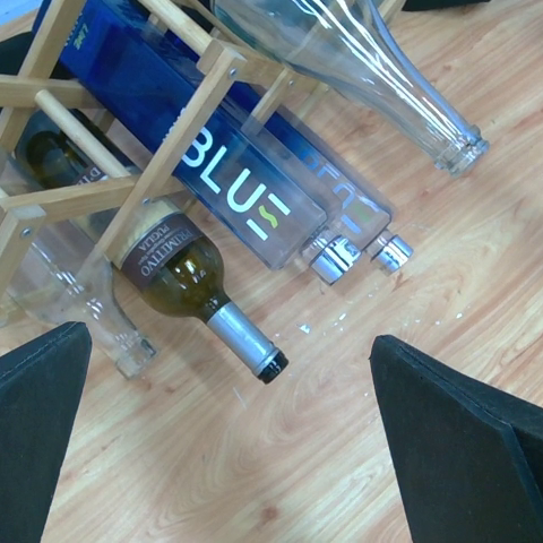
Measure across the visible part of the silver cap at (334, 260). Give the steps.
True size ≈ 3.2 cm
Edges: (319, 276), (352, 243)
Size in the image = √((352 - 319)² + (276 - 243)²) = 47 px
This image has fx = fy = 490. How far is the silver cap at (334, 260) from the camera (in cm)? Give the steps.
Distance = focal length · true size / size in the image = 490 · 3.2 / 47 = 33.4 cm
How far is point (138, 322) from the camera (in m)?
0.471
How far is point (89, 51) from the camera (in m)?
0.366
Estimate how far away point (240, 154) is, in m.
0.337
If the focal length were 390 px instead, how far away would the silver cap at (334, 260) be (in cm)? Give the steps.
Distance = focal length · true size / size in the image = 390 · 3.2 / 47 = 26.6 cm
